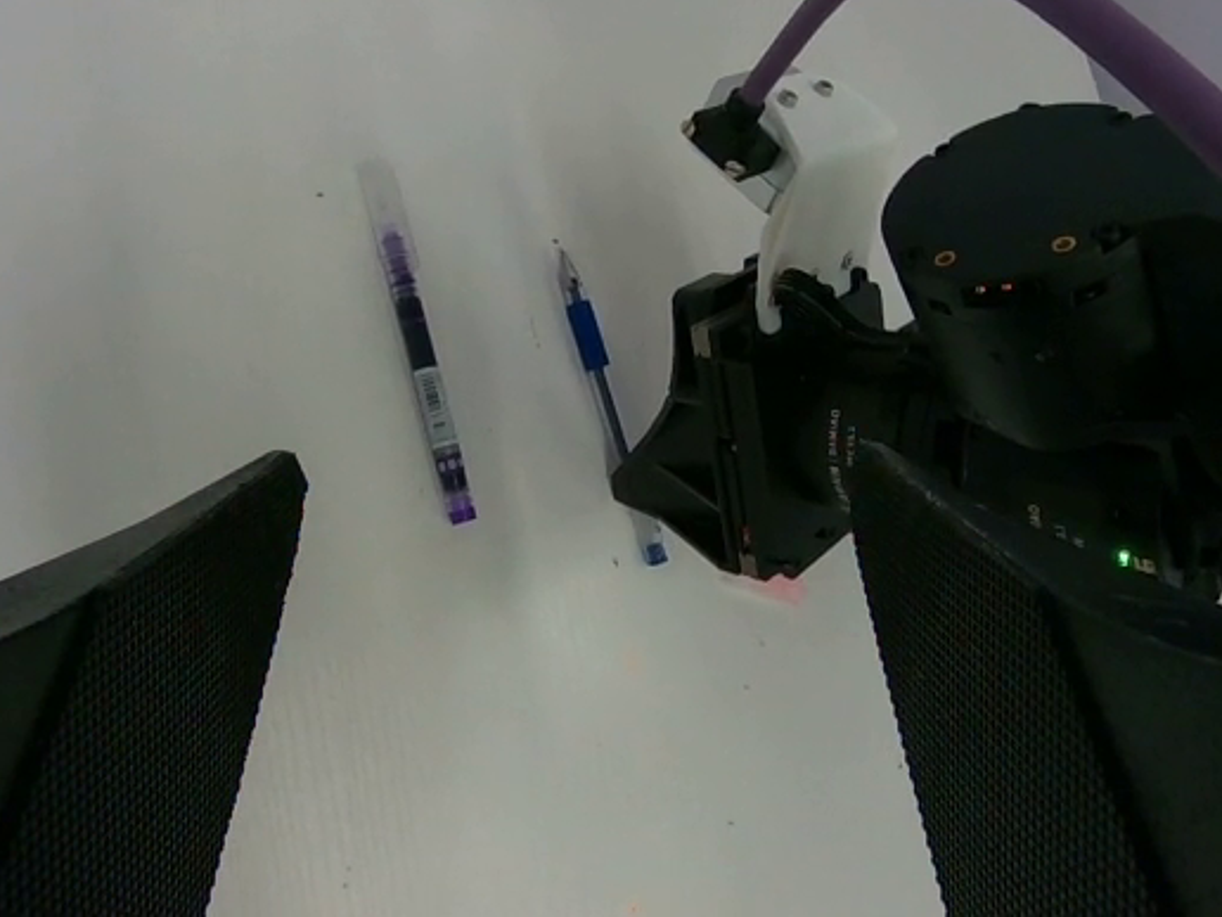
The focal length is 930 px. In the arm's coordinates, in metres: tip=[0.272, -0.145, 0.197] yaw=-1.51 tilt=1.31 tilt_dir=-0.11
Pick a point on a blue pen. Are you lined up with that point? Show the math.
Blue pen: at (579, 311)
Spot straight below the gripper: (258, 596)
Error right in the image ≈ 0.116 m
Error up in the image ≈ 0.123 m
Image right, in the arm's axes = (cos(yaw), sin(yaw)) = (cos(-1.51), sin(-1.51)) = (0.061, -0.998)
Image up, in the arm's axes = (-sin(yaw), cos(yaw)) = (0.998, 0.061)
Move = error right × image right + error up × image up = 0.116 × (0.061, -0.998) + 0.123 × (0.998, 0.061) = (0.130, -0.108) m
New position = tip + move = (0.272, -0.145) + (0.130, -0.108) = (0.402, -0.253) m
Length of the move = √(0.130² + (-0.108)²) = 0.169 m
Lined up (within 0.02 m)? 0.169 ≥ 0.02, so no
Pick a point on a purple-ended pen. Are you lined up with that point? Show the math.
Purple-ended pen: at (380, 183)
Spot straight below the gripper: (258, 596)
Error right in the image ≈ 0.027 m
Error up in the image ≈ 0.158 m
Image right, in the arm's axes = (cos(yaw), sin(yaw)) = (cos(-1.51), sin(-1.51)) = (0.061, -0.998)
Image up, in the arm's axes = (-sin(yaw), cos(yaw)) = (0.998, 0.061)
Move = error right × image right + error up × image up = 0.027 × (0.061, -0.998) + 0.158 × (0.998, 0.061) = (0.159, -0.017) m
New position = tip + move = (0.272, -0.145) + (0.159, -0.017) = (0.431, -0.162) m
Length of the move = √(0.159² + (-0.017)²) = 0.160 m
Lined up (within 0.02 m)? 0.160 ≥ 0.02, so no
